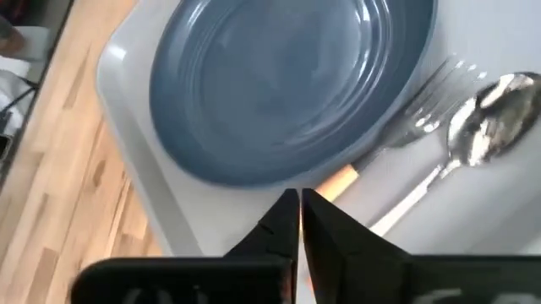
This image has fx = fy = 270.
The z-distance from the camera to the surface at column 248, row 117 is 239 millimetres.
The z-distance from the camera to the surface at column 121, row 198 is 297 millimetres.
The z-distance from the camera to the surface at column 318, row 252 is 78 millimetres.
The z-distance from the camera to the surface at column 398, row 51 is 181 millimetres.
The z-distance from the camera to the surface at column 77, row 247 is 309 millimetres.
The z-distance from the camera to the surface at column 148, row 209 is 240 millimetres.
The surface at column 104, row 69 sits 360 millimetres from the camera.
